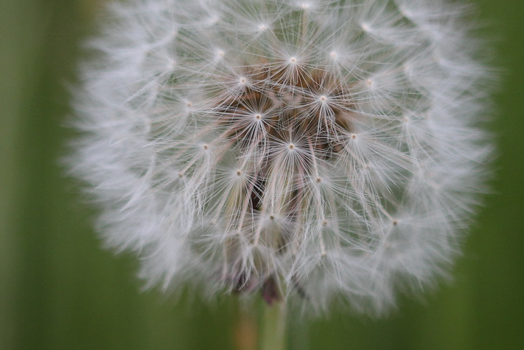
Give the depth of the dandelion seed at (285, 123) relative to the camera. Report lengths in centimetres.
6.4 cm.
